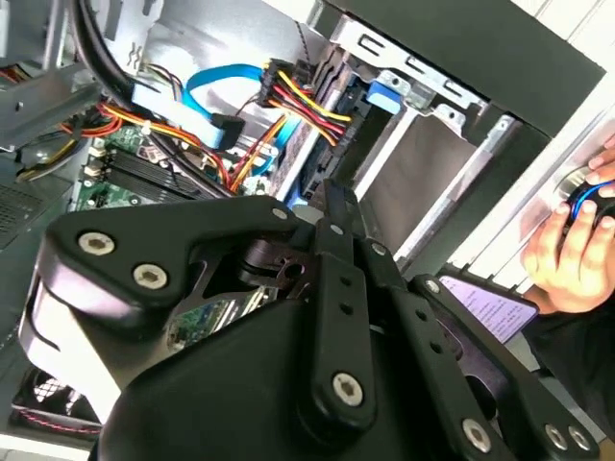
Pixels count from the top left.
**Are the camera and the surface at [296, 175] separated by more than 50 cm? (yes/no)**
No

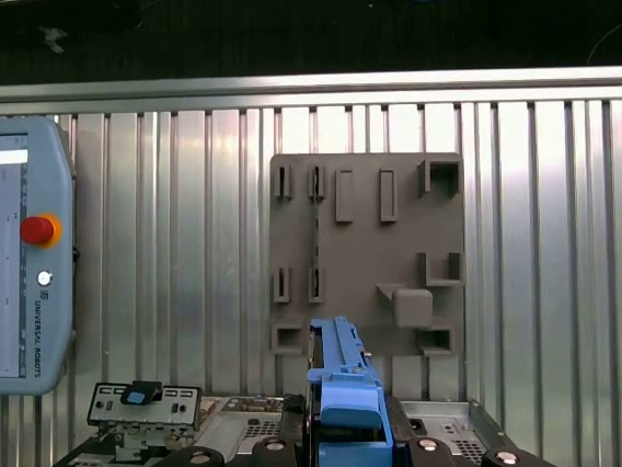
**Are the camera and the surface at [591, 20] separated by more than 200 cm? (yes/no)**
No

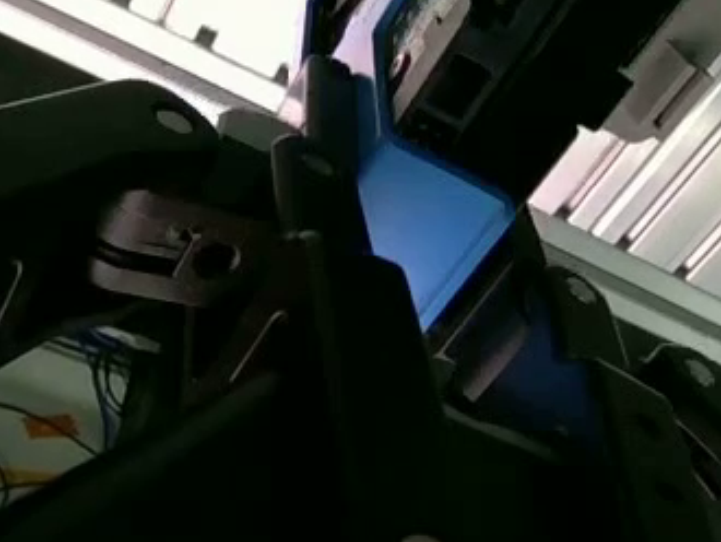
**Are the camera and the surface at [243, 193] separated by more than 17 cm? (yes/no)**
No

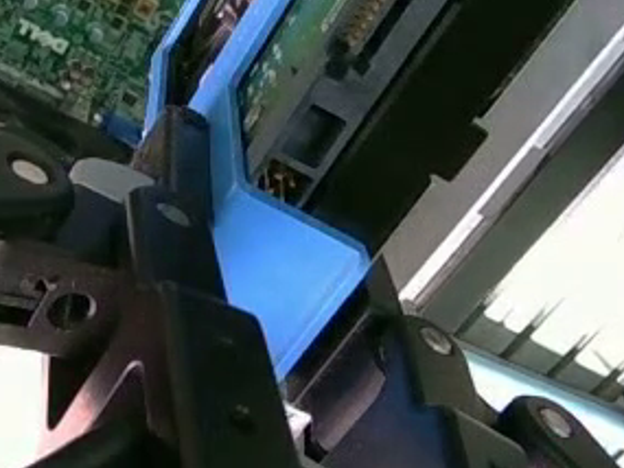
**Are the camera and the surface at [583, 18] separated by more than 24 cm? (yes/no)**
Yes

